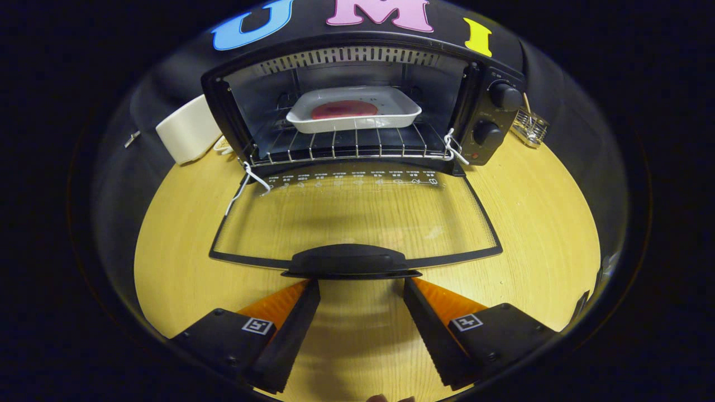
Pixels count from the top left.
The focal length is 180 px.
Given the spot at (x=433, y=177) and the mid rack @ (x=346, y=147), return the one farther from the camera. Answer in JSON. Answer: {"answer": "spot at (x=433, y=177)"}
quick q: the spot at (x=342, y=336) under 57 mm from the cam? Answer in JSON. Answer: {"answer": false}
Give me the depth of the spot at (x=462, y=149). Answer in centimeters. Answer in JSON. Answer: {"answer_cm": 19.3}
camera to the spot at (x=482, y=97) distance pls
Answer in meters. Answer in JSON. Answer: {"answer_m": 0.120}
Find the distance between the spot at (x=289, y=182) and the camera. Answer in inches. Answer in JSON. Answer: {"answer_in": 8.7}
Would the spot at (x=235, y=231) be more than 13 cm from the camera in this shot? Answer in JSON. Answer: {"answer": true}
